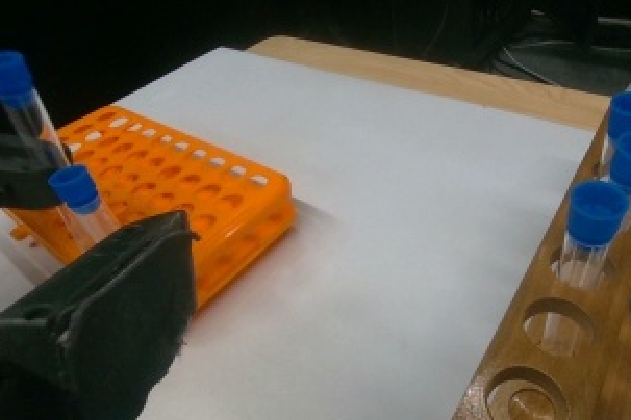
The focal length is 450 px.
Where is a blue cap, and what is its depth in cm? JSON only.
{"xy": [598, 200], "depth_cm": 14.0}
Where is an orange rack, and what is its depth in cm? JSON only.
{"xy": [163, 171], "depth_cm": 32.7}
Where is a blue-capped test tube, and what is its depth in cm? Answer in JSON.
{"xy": [3, 67], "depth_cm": 18.2}
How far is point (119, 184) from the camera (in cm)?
32.1
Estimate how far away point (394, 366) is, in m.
0.240
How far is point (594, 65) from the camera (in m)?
1.709
